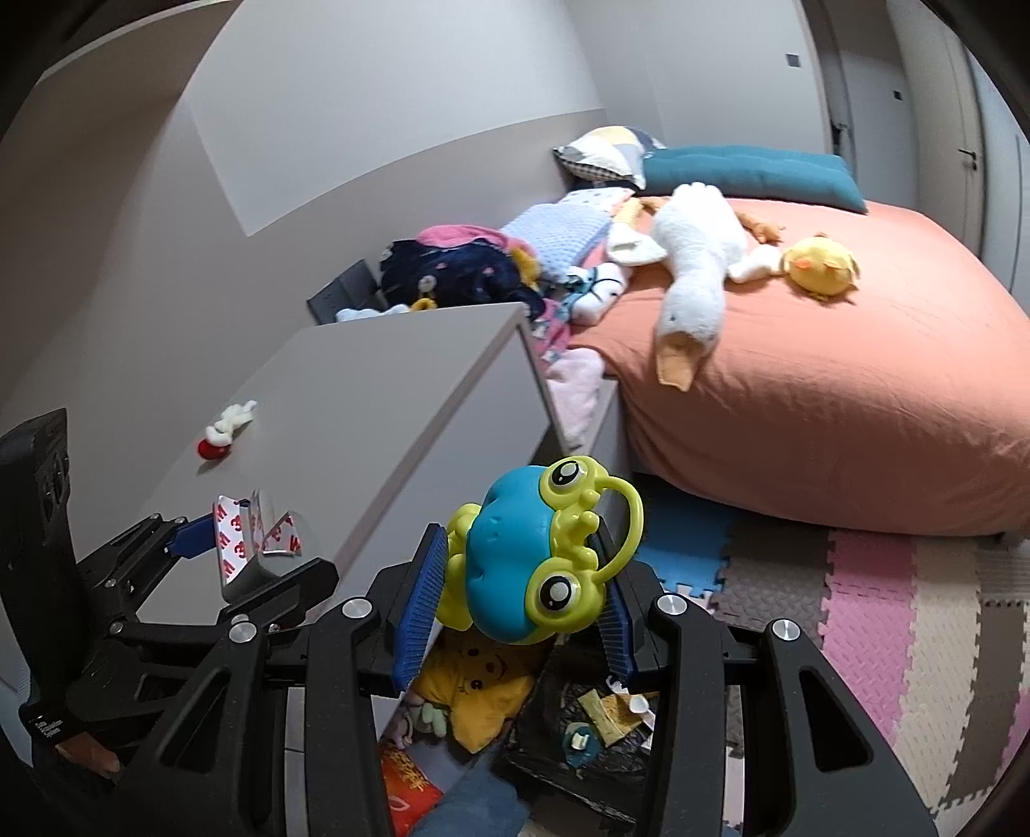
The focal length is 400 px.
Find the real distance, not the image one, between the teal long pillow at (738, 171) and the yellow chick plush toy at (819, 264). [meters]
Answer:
Approx. 0.963 m
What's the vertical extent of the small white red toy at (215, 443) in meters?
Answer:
Approx. 0.039 m
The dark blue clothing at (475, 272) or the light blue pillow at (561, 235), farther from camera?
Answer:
The light blue pillow
